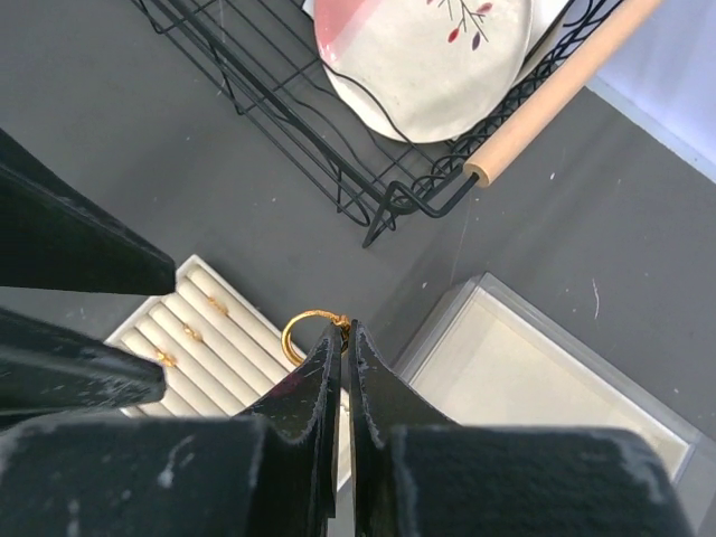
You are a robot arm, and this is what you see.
From the lens, the plate @ x=436, y=56 is about 0.382 m away.
From the lens, the spot at pixel x=618, y=276 is about 0.453 m away.
From where the picture was taken, the spot at pixel x=137, y=403 is about 0.115 m away.
Comparing how far the spot at pixel x=271, y=83 and the spot at pixel x=575, y=452 are from the camera, the farther is the spot at pixel x=271, y=83.
The spot at pixel x=37, y=35 sits 0.432 m from the camera.
As the crow flies, the spot at pixel x=575, y=452 to the plate @ x=436, y=56 is 0.407 m.
